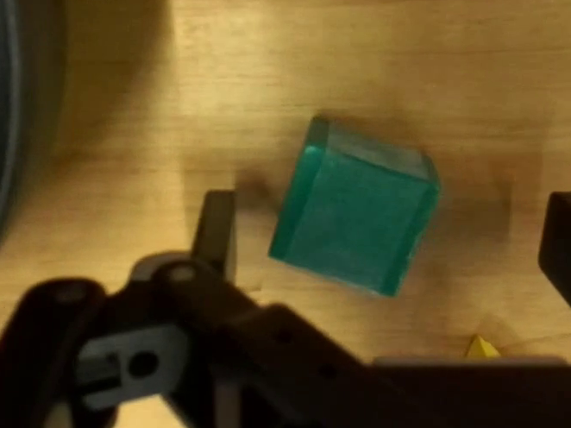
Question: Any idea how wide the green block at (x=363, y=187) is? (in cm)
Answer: 3.3 cm.

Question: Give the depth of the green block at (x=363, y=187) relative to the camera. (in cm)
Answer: 14.8 cm.

